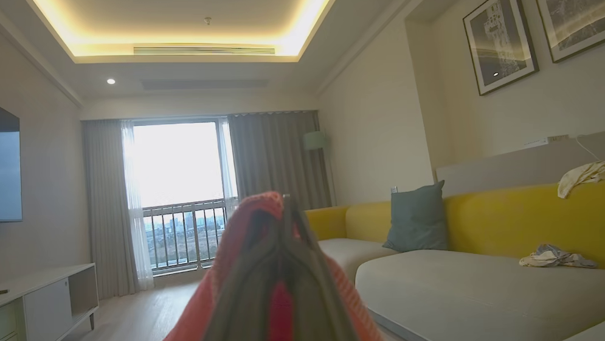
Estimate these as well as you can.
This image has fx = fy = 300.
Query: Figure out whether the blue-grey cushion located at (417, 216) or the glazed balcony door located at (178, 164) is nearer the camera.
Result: the blue-grey cushion
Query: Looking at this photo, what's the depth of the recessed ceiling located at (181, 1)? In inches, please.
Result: 93.7 inches
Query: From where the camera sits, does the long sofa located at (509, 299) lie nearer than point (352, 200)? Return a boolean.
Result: true
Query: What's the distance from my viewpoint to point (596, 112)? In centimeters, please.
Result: 158.7 centimeters
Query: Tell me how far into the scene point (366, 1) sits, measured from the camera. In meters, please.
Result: 2.512 meters
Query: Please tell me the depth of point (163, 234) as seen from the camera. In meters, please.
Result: 3.323 meters
